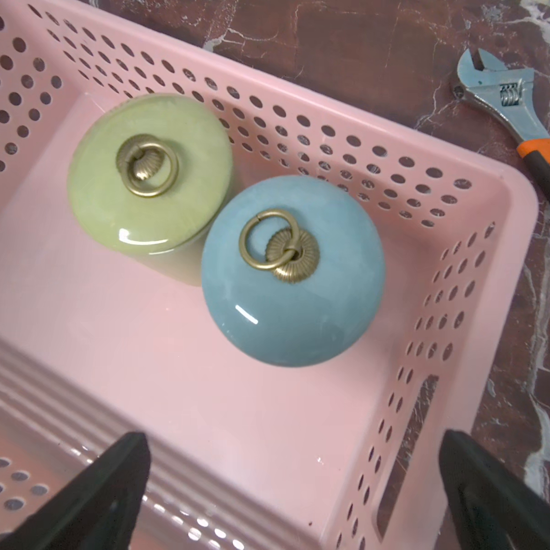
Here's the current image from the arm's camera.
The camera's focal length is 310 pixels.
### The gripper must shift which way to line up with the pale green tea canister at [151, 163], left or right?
It's left for the pale green tea canister at [151, 163].

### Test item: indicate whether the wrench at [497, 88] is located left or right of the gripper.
Right.

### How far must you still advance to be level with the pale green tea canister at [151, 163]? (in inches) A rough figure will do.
About 3in.

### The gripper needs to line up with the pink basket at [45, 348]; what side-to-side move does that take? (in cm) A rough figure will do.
About 18cm left, I think.

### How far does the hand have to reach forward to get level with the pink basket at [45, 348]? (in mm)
109mm in the pointing direction.

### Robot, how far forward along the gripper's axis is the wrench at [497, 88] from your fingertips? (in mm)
Close to 204mm.

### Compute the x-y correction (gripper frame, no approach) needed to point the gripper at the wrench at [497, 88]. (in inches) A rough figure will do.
The in-plane displacement from the gripper axis to the wrench at [497, 88] amounts to 6in right and 4in up.

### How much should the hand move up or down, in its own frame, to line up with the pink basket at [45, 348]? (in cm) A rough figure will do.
The gripper's vertical error to the pink basket at [45, 348], expressed in its own frame, is 6cm down.

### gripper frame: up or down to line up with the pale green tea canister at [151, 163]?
In the tool frame, pointing straight at the pale green tea canister at [151, 163] requires the gripper to move up.

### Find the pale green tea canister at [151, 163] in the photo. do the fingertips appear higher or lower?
The fingertips are lower in the photo.

